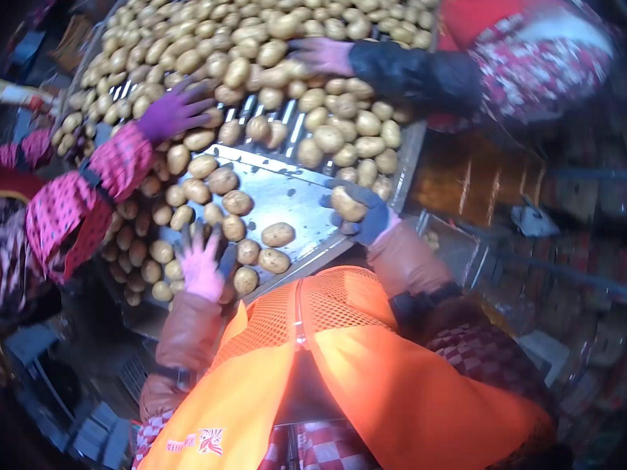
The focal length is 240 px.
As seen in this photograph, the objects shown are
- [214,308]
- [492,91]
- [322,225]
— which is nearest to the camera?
[492,91]

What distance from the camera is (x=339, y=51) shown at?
1.197ft

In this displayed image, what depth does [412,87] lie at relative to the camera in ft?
1.14

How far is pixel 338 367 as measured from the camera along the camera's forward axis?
0.585ft

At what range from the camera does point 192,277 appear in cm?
43.8

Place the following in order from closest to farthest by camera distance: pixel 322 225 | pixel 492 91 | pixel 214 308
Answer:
pixel 492 91
pixel 214 308
pixel 322 225

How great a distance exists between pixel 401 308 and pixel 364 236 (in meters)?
0.14

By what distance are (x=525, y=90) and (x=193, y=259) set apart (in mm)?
693

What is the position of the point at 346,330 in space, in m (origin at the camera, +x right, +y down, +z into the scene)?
(0.033, 0.098, 0.230)

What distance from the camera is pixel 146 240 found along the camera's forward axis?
48.8cm

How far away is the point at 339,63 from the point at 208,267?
18.69 inches

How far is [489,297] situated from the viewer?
131.9 cm

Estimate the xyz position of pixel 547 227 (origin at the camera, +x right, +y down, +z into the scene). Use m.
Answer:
(1.614, -0.035, 1.075)

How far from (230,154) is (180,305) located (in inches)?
12.91

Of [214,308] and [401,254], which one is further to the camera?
[214,308]

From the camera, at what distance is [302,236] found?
0.55 m

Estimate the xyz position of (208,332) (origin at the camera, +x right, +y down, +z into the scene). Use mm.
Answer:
(-187, 173, 372)

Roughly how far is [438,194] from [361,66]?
0.78m

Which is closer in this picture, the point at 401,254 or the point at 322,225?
the point at 401,254

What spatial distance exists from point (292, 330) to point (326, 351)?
0.187ft

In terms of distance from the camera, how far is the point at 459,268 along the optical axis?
2.393 feet

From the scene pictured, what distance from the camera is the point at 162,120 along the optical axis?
1.181ft
